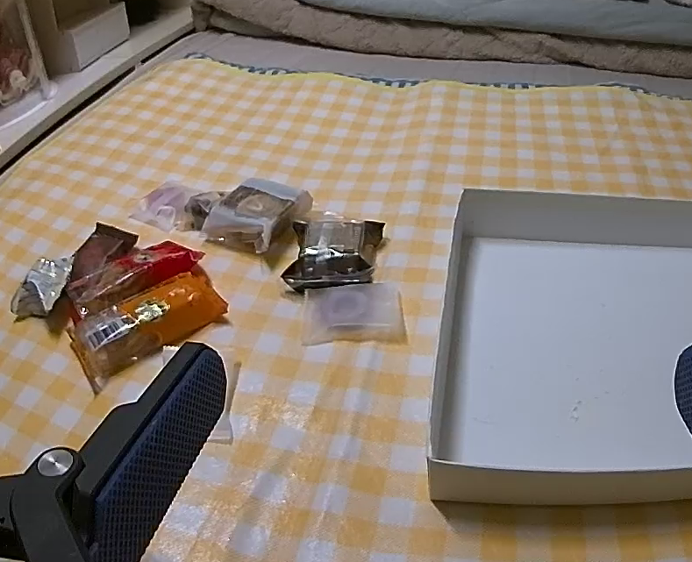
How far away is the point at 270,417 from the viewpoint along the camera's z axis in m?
0.352

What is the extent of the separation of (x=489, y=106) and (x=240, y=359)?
48.1 cm

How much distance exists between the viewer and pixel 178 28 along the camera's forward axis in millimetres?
965

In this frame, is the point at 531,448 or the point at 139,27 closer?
the point at 531,448

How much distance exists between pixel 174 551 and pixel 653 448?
11.64 inches

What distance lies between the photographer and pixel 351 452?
1.074 feet

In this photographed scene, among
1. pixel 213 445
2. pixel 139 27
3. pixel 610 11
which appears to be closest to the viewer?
pixel 213 445

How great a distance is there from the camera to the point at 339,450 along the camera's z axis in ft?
1.081

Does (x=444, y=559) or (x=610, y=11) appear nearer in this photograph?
(x=444, y=559)

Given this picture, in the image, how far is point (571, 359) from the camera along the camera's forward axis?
0.361 meters

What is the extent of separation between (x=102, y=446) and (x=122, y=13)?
1047mm

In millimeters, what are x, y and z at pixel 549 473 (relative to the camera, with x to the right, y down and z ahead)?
(99, 103, 252)

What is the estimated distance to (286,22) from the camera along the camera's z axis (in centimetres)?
92.4

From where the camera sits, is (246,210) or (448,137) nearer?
(246,210)

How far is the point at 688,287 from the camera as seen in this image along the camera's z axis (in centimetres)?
39.5

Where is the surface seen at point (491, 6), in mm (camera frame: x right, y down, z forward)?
(246, -479, 831)

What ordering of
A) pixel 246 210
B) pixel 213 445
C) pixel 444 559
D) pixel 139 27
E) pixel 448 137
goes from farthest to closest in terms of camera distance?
pixel 139 27
pixel 448 137
pixel 246 210
pixel 213 445
pixel 444 559

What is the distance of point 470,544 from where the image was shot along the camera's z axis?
0.269m

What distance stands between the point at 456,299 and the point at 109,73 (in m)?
0.719

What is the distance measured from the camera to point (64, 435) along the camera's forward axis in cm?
33.1

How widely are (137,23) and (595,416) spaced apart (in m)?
1.146

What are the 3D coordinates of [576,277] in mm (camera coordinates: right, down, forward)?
(192, 1, 424)

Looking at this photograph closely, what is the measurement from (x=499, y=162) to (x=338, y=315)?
0.934ft
